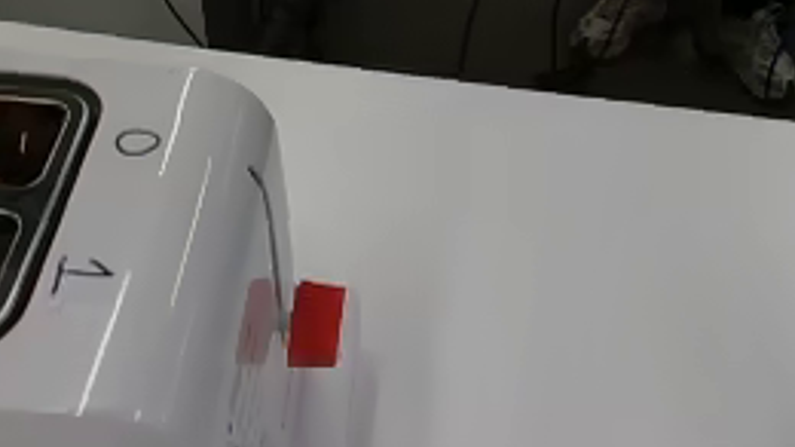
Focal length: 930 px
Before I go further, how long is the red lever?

2.7 cm

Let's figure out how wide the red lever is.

1.7 cm

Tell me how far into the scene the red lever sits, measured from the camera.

30.6 cm

